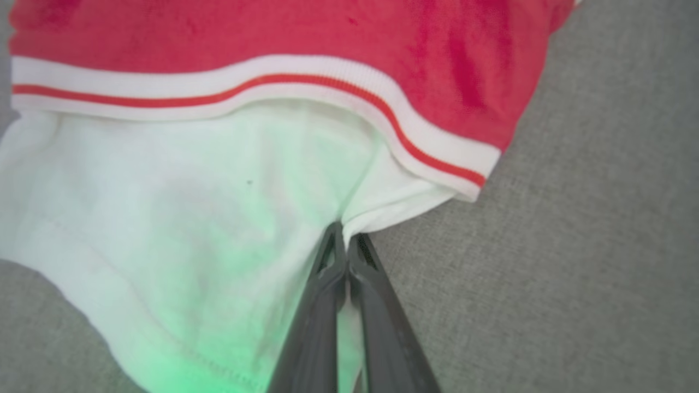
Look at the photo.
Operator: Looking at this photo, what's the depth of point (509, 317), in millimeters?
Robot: 87 mm
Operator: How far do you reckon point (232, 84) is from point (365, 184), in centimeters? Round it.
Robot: 7 cm
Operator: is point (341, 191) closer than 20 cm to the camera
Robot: yes
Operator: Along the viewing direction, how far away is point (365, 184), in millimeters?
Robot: 96 mm
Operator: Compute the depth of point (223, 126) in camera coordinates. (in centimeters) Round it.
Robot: 11 cm
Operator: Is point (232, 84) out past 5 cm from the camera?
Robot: yes
